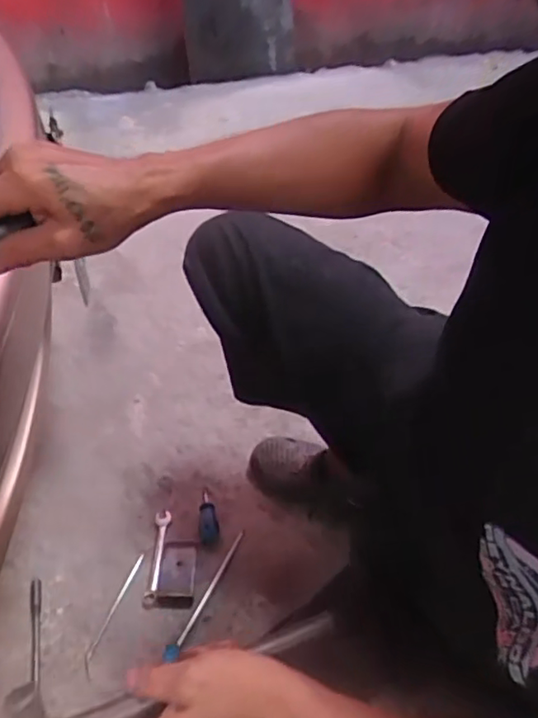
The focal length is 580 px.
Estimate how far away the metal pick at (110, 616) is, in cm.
81.4
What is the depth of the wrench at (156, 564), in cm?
87.8
